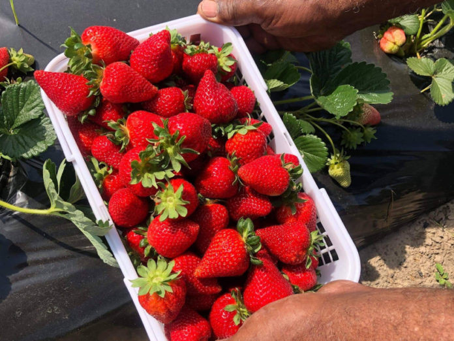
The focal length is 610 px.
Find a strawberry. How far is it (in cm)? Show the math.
Location: (229, 252)
Opposite edges: (199, 277), (253, 231)
Apparent span = √((253 - 199)² + (277 - 231)²) = 71 px
Actual span ≈ 5.7 cm
Distance = focal length × actual span / apparent span = 610 × 5.7 / 71 = 49.0 cm
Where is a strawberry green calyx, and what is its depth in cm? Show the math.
Location: (155, 277)
Opposite edges: (132, 287), (180, 271)
Apparent span = √((180 - 132)² + (287 - 271)²) = 51 px
Actual span ≈ 3.9 cm
Distance = focal length × actual span / apparent span = 610 × 3.9 / 51 = 46.6 cm
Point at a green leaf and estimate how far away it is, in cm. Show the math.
Location: (339, 100)
Opposite edges: (322, 107), (357, 93)
Apparent span = √((357 - 322)² + (107 - 93)²) = 38 px
Actual span ≈ 3.9 cm
Distance = focal length × actual span / apparent span = 610 × 3.9 / 38 = 62.6 cm
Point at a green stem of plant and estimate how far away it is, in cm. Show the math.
Location: (293, 100)
Opposite edges: (272, 103), (313, 97)
Apparent span = √((313 - 272)² + (103 - 97)²) = 41 px
Actual span ≈ 4.6 cm
Distance = focal length × actual span / apparent span = 610 × 4.6 / 41 = 68.4 cm
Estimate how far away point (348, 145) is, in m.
0.708
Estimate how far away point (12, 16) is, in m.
0.680
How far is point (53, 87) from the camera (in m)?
0.502
